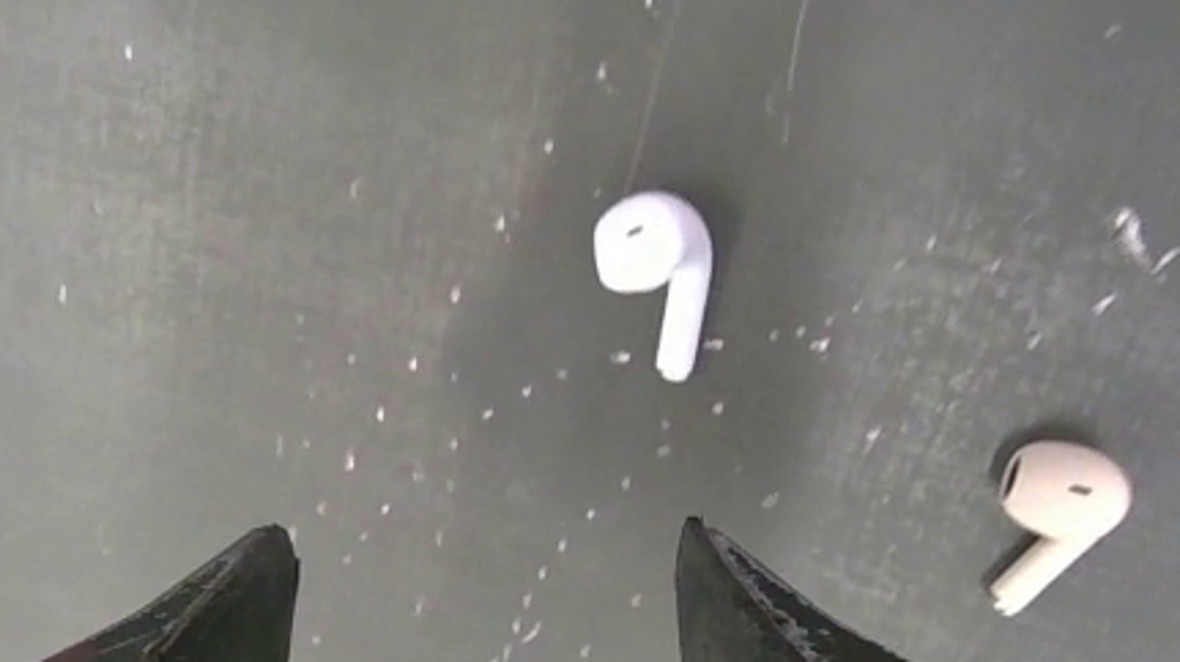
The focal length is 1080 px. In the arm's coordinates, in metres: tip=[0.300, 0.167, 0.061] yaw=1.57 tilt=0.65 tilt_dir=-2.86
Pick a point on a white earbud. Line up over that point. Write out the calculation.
White earbud: at (655, 244)
Going straight down, the gripper lands at: (542, 450)
Offset right in the image ~ 0.020 m
Offset up in the image ~ 0.039 m
Image right, in the arm's axes = (cos(yaw), sin(yaw)) = (cos(1.57), sin(1.57)) = (0.001, 1.000)
Image up, in the arm's axes = (-sin(yaw), cos(yaw)) = (-1.000, 0.001)
Move = offset right * image right + offset up * image up = 0.020 * (0.001, 1.000) + 0.039 * (-1.000, 0.001) = (-0.039, 0.020) m
Goal = tip + move = (0.300, 0.167) + (-0.039, 0.020) = (0.261, 0.187) m
Length of the move = sqrt((-0.039)**2 + 0.020**2) = 0.044 m
Lined up to begin with (within 0.02 m)? 0.044 >= 0.02, so no
